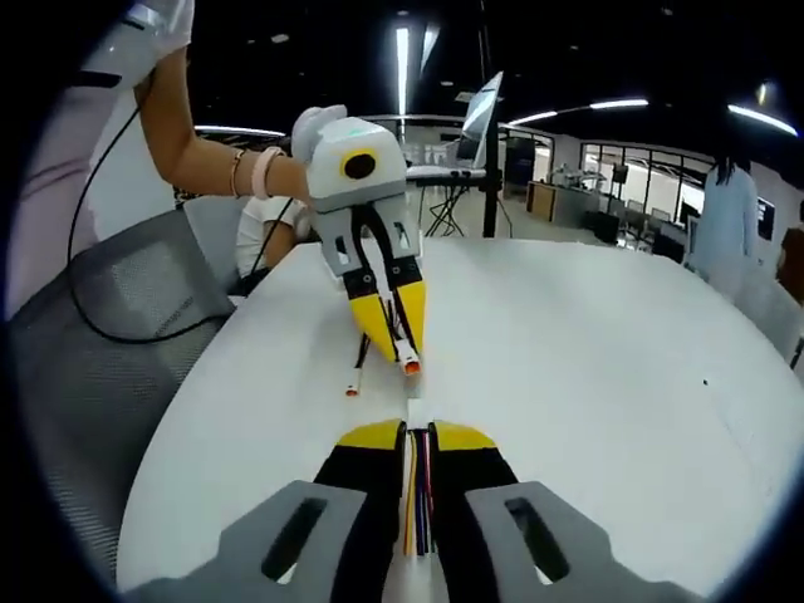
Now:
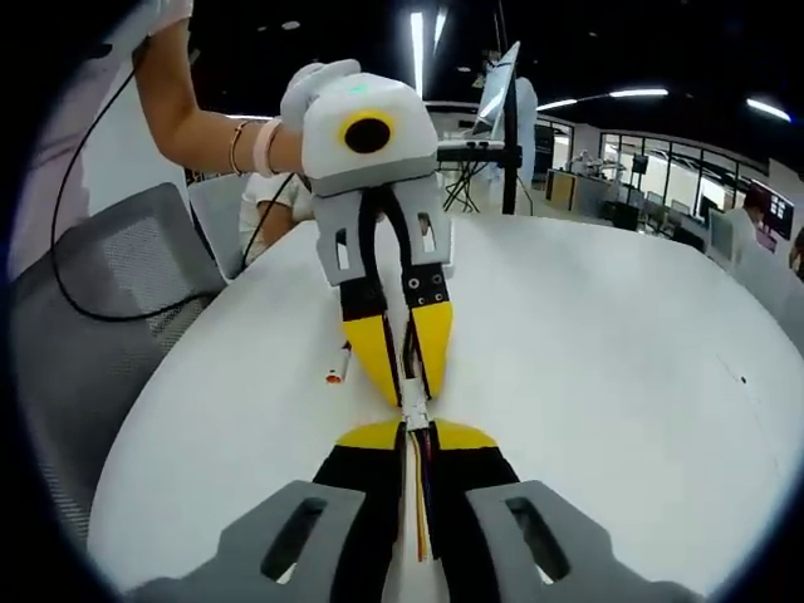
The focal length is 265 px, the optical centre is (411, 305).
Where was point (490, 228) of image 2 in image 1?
[473, 250]
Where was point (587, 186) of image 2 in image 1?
[567, 197]
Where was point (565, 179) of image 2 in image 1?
[546, 190]
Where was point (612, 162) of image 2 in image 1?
[592, 173]
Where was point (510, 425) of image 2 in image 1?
[489, 421]
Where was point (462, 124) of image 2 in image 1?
[444, 138]
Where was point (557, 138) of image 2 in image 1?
[538, 150]
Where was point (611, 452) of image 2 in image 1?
[571, 442]
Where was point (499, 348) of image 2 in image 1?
[479, 363]
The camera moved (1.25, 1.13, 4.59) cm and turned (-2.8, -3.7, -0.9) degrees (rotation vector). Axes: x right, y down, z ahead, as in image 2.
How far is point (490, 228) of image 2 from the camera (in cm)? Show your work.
In image 1: (473, 250)
Lens distortion: small
Corrected for the turn = (473, 250) rotated by (2.8, 3.7, 0.9) degrees = (493, 236)
Parallax in y = 236 - 228 = 8 px, too small to triangulate
Depth ≈ 43.7 cm
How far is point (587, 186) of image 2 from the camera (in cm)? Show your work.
In image 1: (567, 197)
Lens distortion: too large to triangulate
Depth ≈ 335.8 cm
